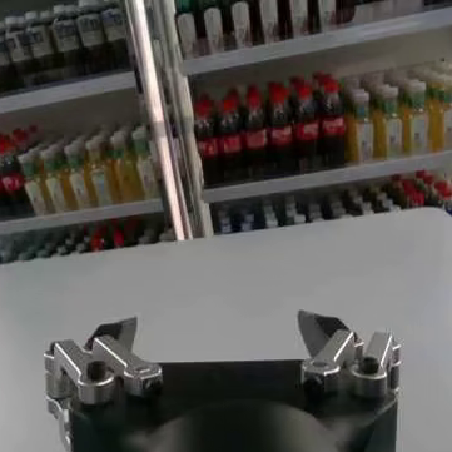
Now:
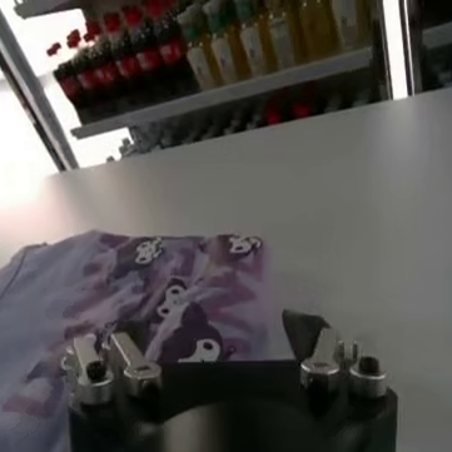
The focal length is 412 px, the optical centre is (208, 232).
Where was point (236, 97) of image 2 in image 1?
[64, 223]
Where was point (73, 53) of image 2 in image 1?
out of view
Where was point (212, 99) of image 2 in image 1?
[46, 223]
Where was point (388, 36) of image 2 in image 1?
[170, 195]
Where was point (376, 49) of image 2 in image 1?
[163, 201]
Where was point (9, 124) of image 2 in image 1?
out of view
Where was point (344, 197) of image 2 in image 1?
[61, 312]
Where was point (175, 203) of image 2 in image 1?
out of view
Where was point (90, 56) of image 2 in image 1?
out of view
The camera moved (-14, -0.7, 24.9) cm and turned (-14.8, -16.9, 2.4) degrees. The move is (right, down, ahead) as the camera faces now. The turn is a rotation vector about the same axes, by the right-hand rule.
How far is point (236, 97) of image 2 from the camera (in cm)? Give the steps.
Same point in image 1: (64, 223)
Lens distortion: small
Without the rotation = (64, 223) rotated by (14.8, 16.9, -2.4) degrees = (186, 120)
Parallax in x = 186 - 236 = -50 px
Pixels from centre = 186 - 208 = -22 px
Depth = (focal length · move right - pixels from centre · move ahead) / parallax = (412 · (-14) - (-22) · 24.9) / (-50) = (-5768 - (-547.8)) / (-50) = -5220.2 / (-50) = 104.4 cm
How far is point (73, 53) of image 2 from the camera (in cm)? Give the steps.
Same point in image 1: out of view, so can't triangulate
Estimated depth ≈ 115.6 cm
